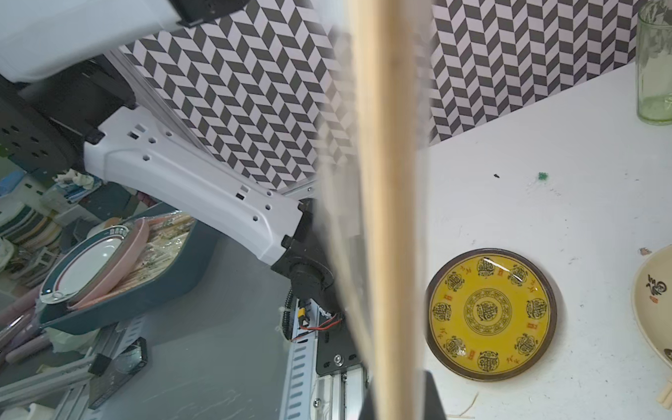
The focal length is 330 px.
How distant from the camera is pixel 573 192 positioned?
41.6 centimetres

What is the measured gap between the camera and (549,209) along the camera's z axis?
418 millimetres

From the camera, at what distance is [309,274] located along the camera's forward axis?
1.291 ft

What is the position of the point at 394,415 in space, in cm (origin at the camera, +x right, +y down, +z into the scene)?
(1.1, 3.6, 6.2)

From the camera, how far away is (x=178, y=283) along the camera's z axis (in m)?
0.65

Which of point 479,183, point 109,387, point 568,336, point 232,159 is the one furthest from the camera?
point 232,159

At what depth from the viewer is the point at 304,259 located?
0.39 m

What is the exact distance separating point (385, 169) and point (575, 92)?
655 mm

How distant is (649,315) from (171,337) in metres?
0.67

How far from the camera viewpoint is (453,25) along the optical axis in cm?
50.9

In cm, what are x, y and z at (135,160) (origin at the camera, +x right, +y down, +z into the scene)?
(-17.9, -4.2, 33.4)

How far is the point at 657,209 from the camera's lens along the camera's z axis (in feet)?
1.14

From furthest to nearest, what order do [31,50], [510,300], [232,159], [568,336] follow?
[232,159], [510,300], [568,336], [31,50]

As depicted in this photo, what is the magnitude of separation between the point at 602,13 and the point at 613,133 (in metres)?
0.20

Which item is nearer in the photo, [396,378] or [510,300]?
[396,378]

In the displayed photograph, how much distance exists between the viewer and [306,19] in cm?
52.6

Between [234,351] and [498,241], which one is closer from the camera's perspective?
[498,241]

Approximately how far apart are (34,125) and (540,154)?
1.918ft

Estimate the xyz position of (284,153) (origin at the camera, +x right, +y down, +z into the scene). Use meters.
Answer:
(-0.097, -0.107, 0.692)

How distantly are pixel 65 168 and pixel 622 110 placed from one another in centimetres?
69.8

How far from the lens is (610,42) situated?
0.51m

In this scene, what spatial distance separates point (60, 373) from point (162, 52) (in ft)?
1.81

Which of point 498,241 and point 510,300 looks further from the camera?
point 498,241
